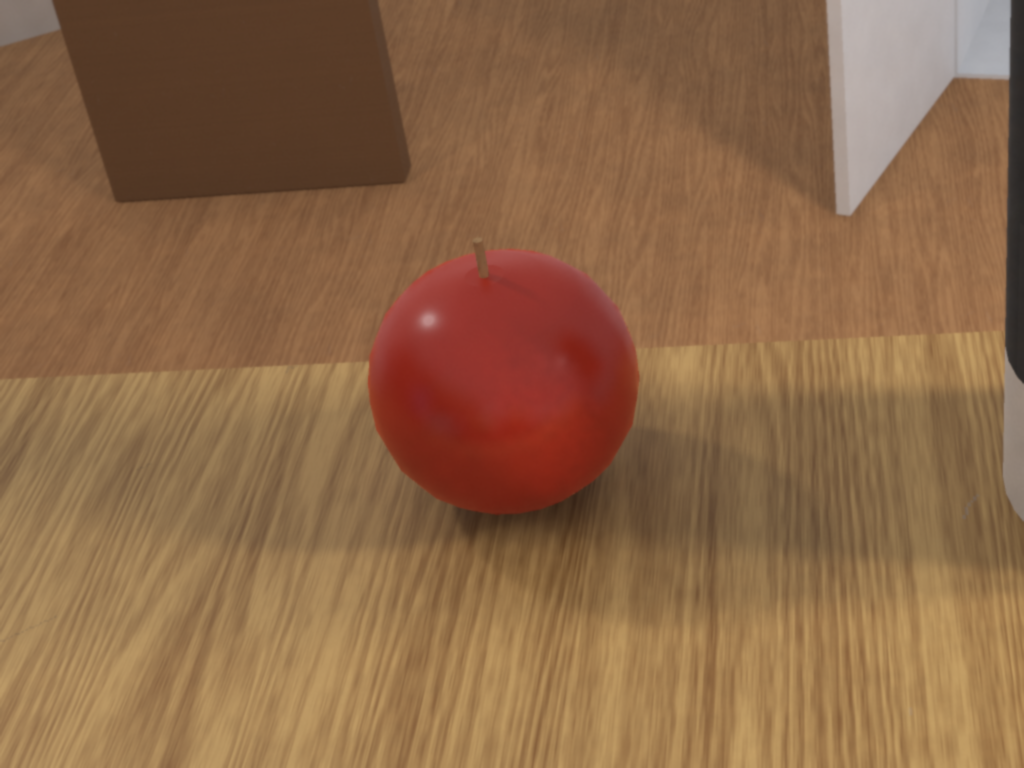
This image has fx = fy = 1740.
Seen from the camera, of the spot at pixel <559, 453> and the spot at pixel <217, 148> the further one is the spot at pixel <217, 148>.
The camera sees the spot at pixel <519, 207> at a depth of 1.8 metres.
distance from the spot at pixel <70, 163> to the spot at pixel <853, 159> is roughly 0.9 metres
